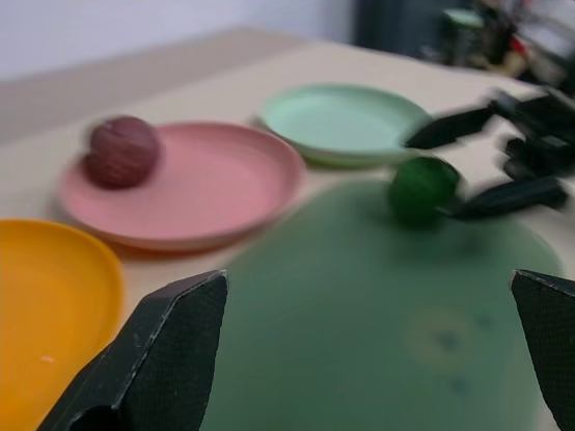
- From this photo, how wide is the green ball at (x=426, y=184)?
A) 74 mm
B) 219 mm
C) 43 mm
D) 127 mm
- C) 43 mm
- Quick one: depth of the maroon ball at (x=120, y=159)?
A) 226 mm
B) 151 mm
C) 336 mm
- C) 336 mm
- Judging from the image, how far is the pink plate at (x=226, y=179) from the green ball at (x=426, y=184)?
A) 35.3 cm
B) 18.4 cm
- B) 18.4 cm
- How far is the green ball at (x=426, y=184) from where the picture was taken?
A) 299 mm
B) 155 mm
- A) 299 mm
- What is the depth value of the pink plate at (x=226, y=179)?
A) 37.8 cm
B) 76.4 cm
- A) 37.8 cm
